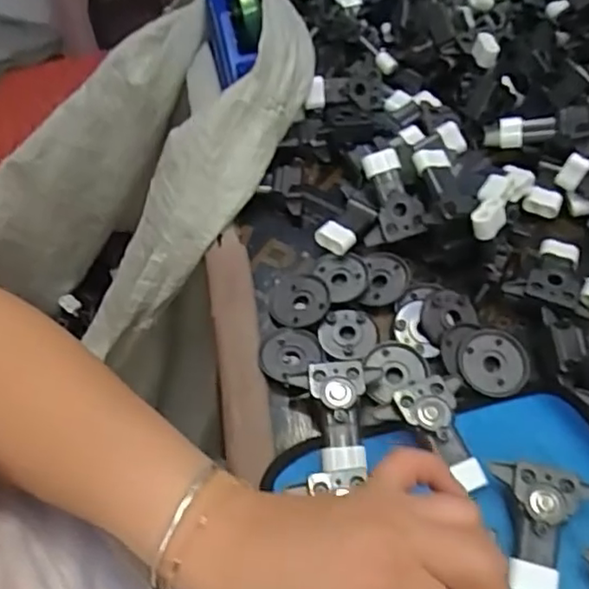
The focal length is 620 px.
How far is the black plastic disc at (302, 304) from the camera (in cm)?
42.0
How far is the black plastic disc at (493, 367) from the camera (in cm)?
38.5
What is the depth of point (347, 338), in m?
0.40
